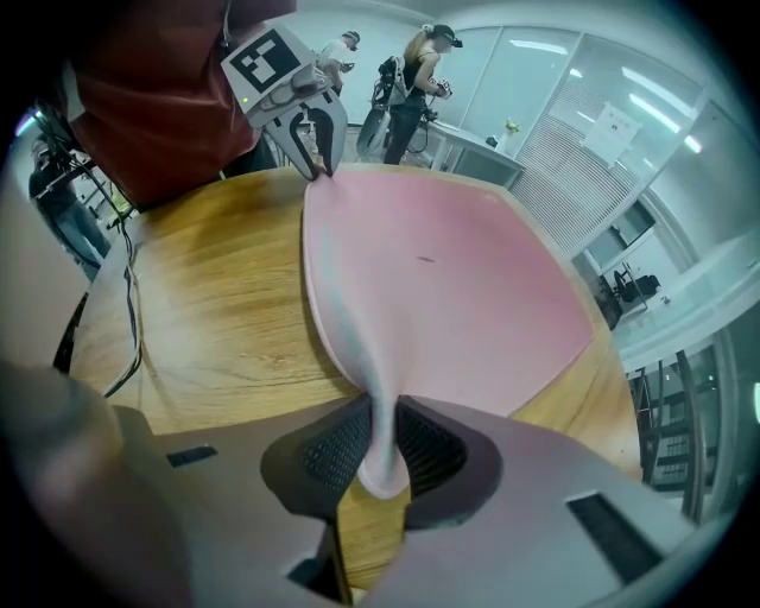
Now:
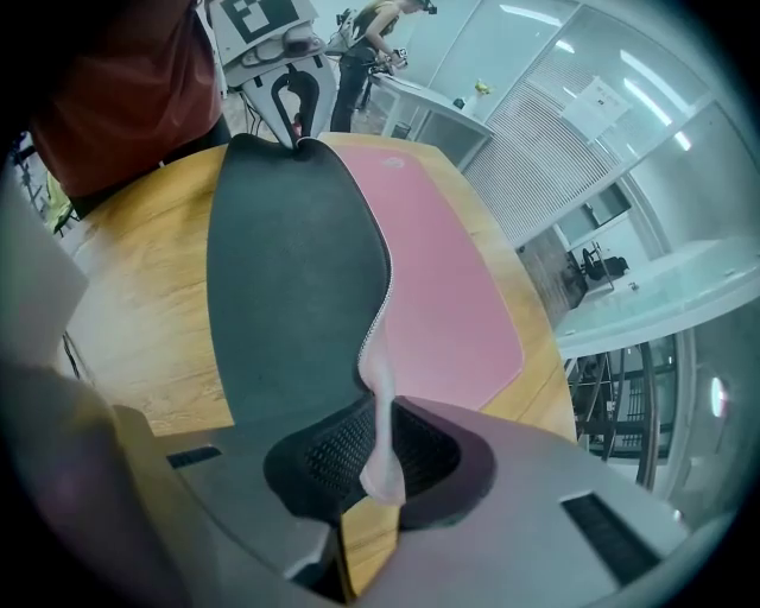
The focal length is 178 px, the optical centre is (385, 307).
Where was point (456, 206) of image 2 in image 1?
[533, 229]
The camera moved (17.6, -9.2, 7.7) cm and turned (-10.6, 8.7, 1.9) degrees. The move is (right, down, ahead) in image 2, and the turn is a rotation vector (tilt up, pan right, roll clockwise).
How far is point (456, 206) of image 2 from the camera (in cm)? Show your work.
Same point in image 1: (533, 229)
Lens distortion: too large to triangulate
Estimated depth ≈ 27.5 cm
